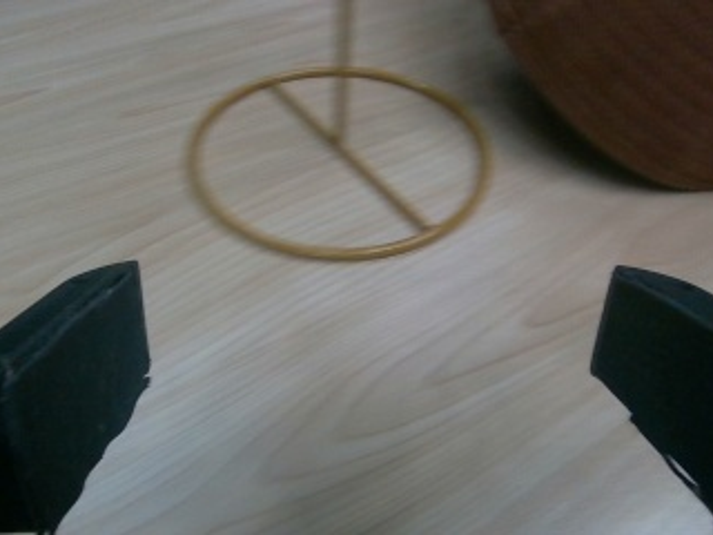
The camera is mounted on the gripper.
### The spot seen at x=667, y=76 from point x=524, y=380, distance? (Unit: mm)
154 mm

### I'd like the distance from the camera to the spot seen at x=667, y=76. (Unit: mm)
224 mm

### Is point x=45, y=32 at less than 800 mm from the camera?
Yep

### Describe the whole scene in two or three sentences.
A gold-coloured ring with a crossbar and an upright rod rests on a pale wood-grain surface. Part of a dark brown object with a curved edge shows at the top right. Two dark gripper jaws reach in from the left and right edges, with nothing held between them.

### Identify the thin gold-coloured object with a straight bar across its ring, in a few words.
A round metal wire stand base

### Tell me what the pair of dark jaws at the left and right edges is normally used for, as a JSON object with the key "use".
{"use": "gripping and holding objects"}

